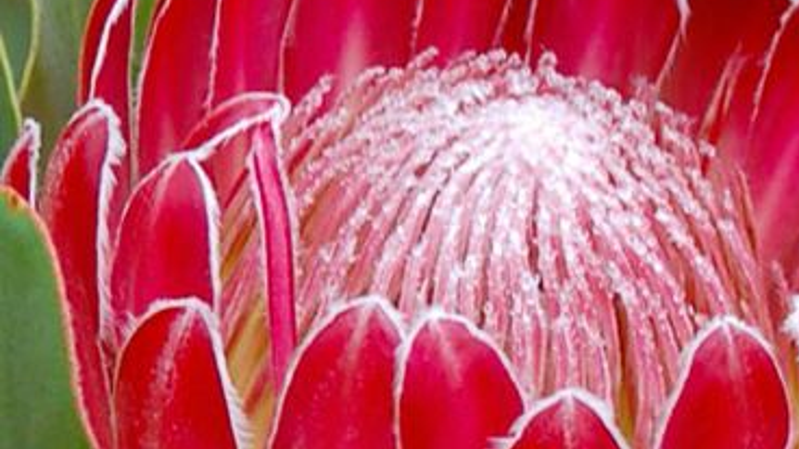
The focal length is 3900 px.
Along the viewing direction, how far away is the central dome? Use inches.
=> 16.3 inches.
